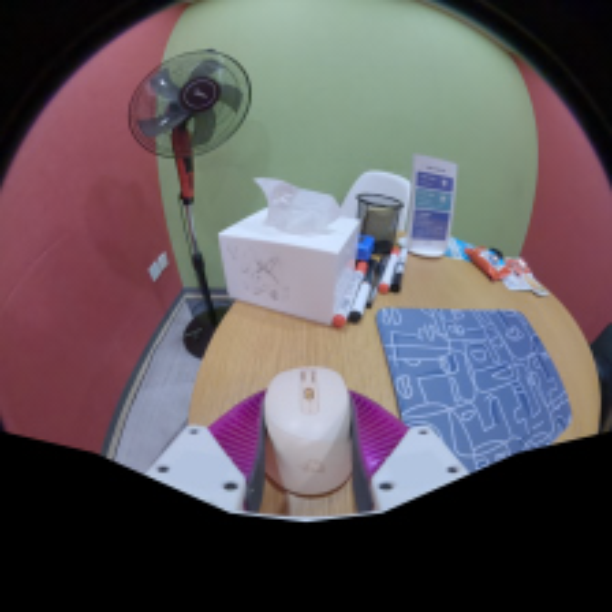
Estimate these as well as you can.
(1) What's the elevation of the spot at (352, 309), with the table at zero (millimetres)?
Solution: 15 mm
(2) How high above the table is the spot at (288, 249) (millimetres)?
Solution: 87 mm
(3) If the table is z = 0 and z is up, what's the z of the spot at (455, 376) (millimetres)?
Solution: 0 mm
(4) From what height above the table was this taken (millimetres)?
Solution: 192 mm
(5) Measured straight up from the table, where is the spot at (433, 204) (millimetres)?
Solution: 108 mm
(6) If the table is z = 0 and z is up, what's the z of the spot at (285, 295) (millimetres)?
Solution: 29 mm
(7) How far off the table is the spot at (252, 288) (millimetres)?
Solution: 27 mm
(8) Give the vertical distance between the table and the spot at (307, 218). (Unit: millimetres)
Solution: 111 mm
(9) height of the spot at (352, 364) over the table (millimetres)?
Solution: 0 mm
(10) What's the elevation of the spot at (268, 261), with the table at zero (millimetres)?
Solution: 68 mm
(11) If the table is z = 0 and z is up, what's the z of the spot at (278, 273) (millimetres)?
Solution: 56 mm
